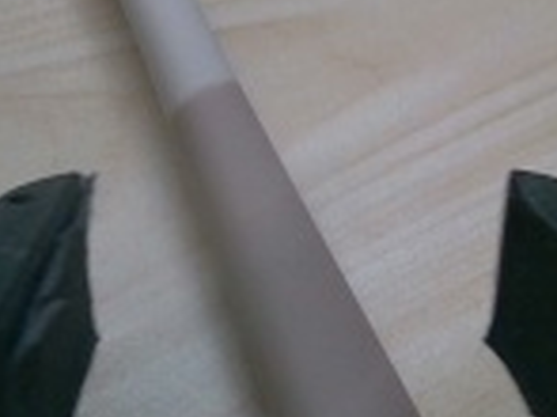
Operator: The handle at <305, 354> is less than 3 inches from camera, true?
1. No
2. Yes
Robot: 1
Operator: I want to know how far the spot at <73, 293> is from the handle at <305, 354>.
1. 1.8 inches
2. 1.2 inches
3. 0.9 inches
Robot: 1
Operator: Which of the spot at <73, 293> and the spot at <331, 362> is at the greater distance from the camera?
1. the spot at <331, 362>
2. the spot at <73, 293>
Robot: 1
